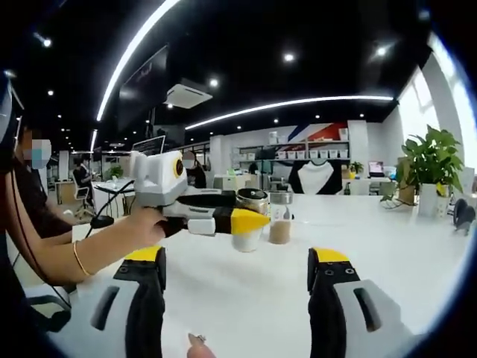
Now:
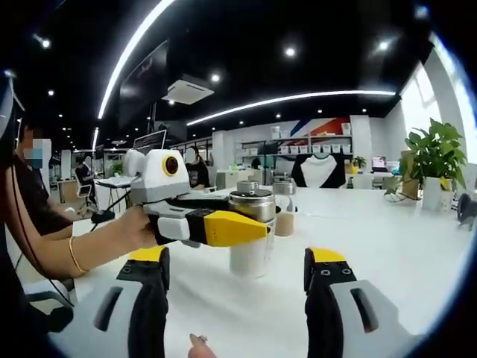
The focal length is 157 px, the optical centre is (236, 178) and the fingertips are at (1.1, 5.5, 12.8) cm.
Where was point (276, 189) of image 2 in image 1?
[273, 199]
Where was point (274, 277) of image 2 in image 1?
[272, 281]
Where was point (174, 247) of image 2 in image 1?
[172, 249]
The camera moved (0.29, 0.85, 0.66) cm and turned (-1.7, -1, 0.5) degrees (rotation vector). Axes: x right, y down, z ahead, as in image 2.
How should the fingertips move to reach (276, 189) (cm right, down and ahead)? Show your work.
Match in image 1: (273, 199)
Lens distortion: small
Without the rotation = (273, 199) rotated by (1.7, 1, -0.5) degrees = (276, 194)
Shift in y = 194 - 189 = 5 px, too small to triangulate
Depth ≈ 34.3 cm
Right of the camera = (x - centre x) × depth / focal length = (276 - 236) × 34.3 / 157 = 8.7 cm
Down from the camera = (y - centre y) × depth / focal length = (189 - 178) × 34.3 / 157 = 2.4 cm
From the fingertips = (right, down, depth) - fingertips = (8.7, 2.4, 34.3) - (1.1, 5.5, 12.8) = (7.6, -3.1, 21.5) cm
Would closing now pinch that exact spot? no
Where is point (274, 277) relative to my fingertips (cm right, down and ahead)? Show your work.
Match in image 1: (272, 281)
Lens distortion: too large to triangulate
Depth ≈ 19.7 cm
Right of the camera ≈ 5.7 cm
Down from the camera ≈ 14.7 cm
From the fingertips = (right, down, depth) - fingertips = (5.7, 14.7, 19.7) - (1.1, 5.5, 12.8) = (4.6, 9.2, 6.9) cm
Would closing now pinch that exact spot? no
